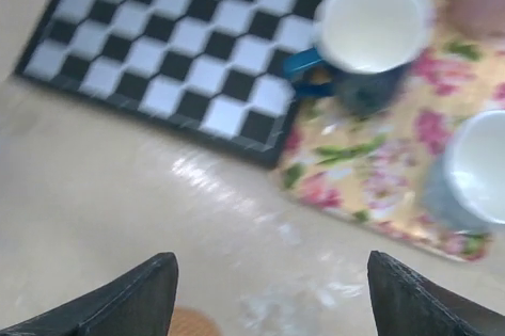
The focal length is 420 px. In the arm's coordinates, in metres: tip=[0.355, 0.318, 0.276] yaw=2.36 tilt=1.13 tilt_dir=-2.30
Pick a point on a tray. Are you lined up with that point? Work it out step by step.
Tray: pixel (374, 158)
Where the gripper would land if it went straight down: (304, 298)
Gap right in the picture ≈ 0.071 m
Gap up in the picture ≈ 0.134 m
Picture right, in the arm's axes = (cos(yaw), sin(yaw)) = (cos(2.36), sin(2.36)) = (-0.710, 0.704)
Picture up, in the arm's axes = (-sin(yaw), cos(yaw)) = (-0.704, -0.710)
Move = gap right × picture right + gap up × picture up = 0.071 × (-0.710, 0.704) + 0.134 × (-0.704, -0.710) = (-0.145, -0.045) m
New position = tip + move = (0.355, 0.318) + (-0.145, -0.045) = (0.210, 0.273) m
Distance to move = √((-0.145)² + (-0.045)²) = 0.152 m
Lined up (within 0.02 m)? 0.152 ≥ 0.02, so no
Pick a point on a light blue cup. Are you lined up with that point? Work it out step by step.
Light blue cup: pixel (504, 175)
Where the gripper would land if it went straight down: (304, 298)
Gap right in the picture ≈ 0.163 m
Gap up in the picture ≈ 0.090 m
Picture right, in the arm's axes = (cos(yaw), sin(yaw)) = (cos(2.36), sin(2.36)) = (-0.710, 0.704)
Picture up, in the arm's axes = (-sin(yaw), cos(yaw)) = (-0.704, -0.710)
Move = gap right × picture right + gap up × picture up = 0.163 × (-0.710, 0.704) + 0.090 × (-0.704, -0.710) = (-0.179, 0.051) m
New position = tip + move = (0.355, 0.318) + (-0.179, 0.051) = (0.176, 0.369) m
Distance to move = √((-0.179)² + 0.051²) = 0.186 m
Lined up (within 0.02 m)? 0.186 ≥ 0.02, so no
